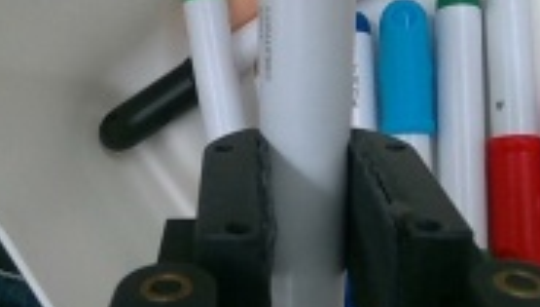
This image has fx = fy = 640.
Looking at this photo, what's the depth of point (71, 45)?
8.0 inches.
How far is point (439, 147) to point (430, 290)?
5.6 inches.
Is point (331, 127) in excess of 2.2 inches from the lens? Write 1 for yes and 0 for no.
1
